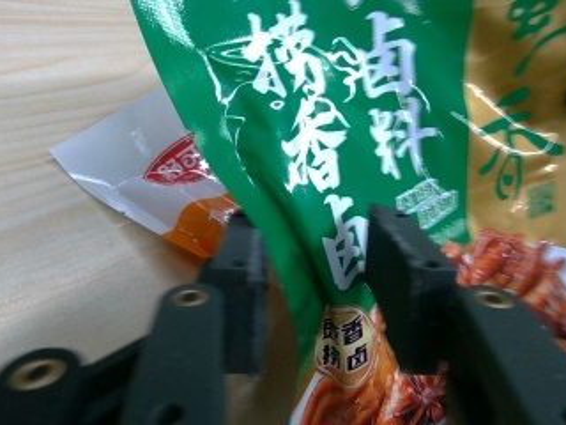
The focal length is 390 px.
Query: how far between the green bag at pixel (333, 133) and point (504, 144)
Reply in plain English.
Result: The real-world distance between the green bag at pixel (333, 133) and point (504, 144) is approximately 9.0cm.
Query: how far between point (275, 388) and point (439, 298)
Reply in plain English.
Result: The real-world distance between point (275, 388) and point (439, 298) is approximately 10.3cm.
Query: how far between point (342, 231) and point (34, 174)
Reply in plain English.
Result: The real-world distance between point (342, 231) and point (34, 174) is approximately 13.1cm.
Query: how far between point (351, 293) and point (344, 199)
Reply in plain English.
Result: The real-world distance between point (351, 293) and point (344, 199) is approximately 2.6cm.
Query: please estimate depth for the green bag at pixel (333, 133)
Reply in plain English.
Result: The green bag at pixel (333, 133) has a depth from the camera of 9.8cm.
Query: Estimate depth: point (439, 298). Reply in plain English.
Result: Point (439, 298) has a depth from the camera of 7.5cm.
